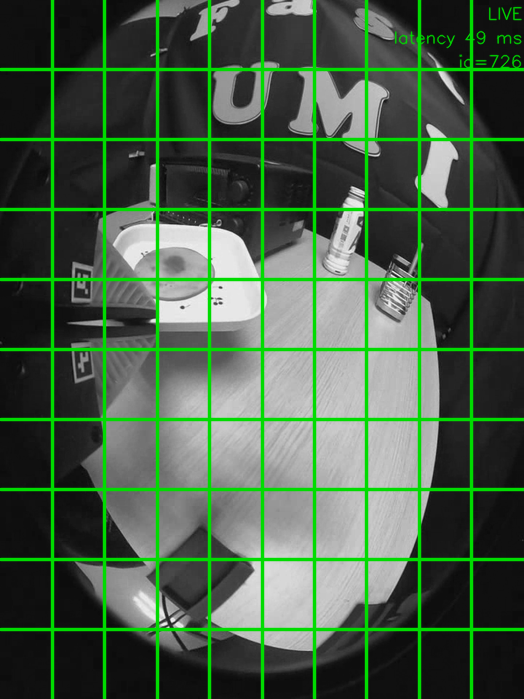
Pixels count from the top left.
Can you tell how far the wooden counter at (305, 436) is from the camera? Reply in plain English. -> From the lens, the wooden counter at (305, 436) is about 235 mm away.
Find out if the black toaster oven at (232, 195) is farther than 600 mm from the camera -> No
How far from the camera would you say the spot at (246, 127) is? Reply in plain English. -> The camera is separated from the spot at (246, 127) by 606 mm.
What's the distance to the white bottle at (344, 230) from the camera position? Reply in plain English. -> In this image, the depth of the white bottle at (344, 230) is roughly 405 mm.
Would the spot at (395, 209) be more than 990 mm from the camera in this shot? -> No
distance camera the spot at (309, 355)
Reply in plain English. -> From the viewpoint of this photo, the spot at (309, 355) is 309 mm away.
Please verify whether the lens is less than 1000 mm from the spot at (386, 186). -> Yes
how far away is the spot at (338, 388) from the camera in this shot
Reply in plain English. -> From the viewpoint of this photo, the spot at (338, 388) is 282 mm away.
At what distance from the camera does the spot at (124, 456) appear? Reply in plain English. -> From the lens, the spot at (124, 456) is about 177 mm away.
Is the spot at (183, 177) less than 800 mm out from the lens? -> Yes
